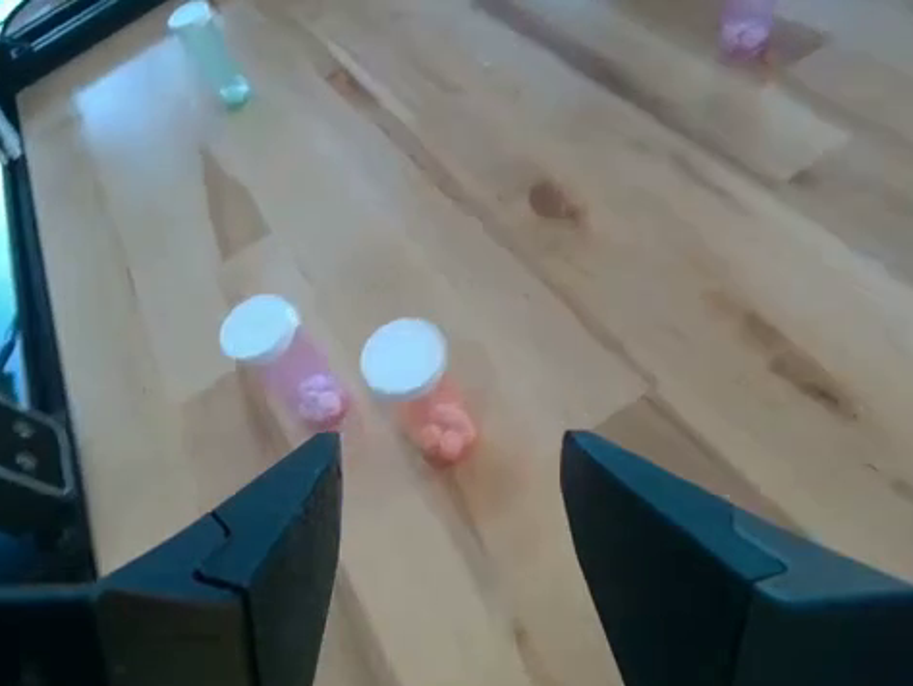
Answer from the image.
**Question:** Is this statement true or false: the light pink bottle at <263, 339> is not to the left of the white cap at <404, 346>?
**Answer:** false

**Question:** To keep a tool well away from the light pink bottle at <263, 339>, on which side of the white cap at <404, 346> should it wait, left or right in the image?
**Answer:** right

